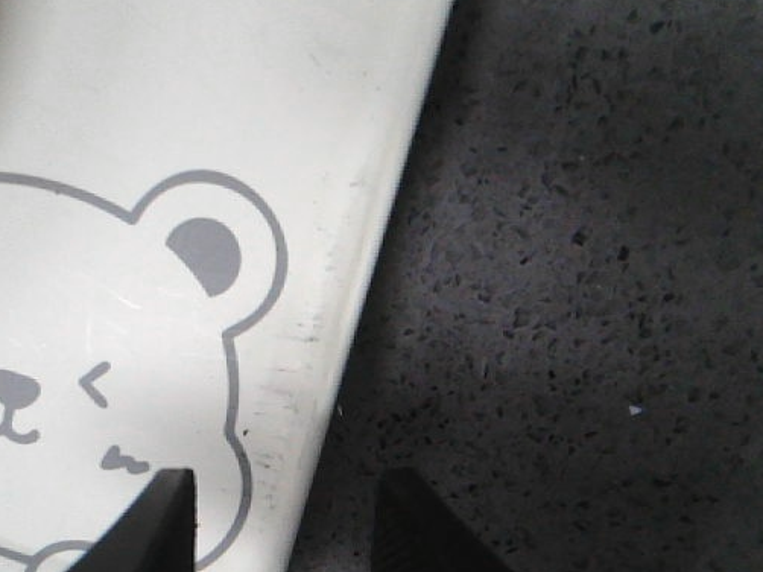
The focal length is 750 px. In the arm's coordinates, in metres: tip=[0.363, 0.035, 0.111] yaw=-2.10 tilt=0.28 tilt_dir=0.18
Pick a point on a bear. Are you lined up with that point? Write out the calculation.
Bear: pixel (20, 336)
Going straight down, the gripper lands at: (318, 451)
Gap right in the image ~ -0.069 m
Gap up in the image ~ 0.020 m
Image right, in the arm's axes = (cos(yaw), sin(yaw)) = (cos(-2.10), sin(-2.10)) = (-0.505, -0.863)
Image up, in the arm's axes = (-sin(yaw), cos(yaw)) = (0.863, -0.505)
Move = gap right * image right + gap up * image up = -0.069 * (-0.505, -0.863) + 0.020 * (0.863, -0.505) = (0.052, 0.049) m
Target = tip + move = (0.363, 0.035) + (0.052, 0.049) = (0.415, 0.084) m
Distance to move = sqrt(0.052**2 + 0.049**2) = 0.071 m
Lined up (within 0.02 m)? 0.071 >= 0.02, so no
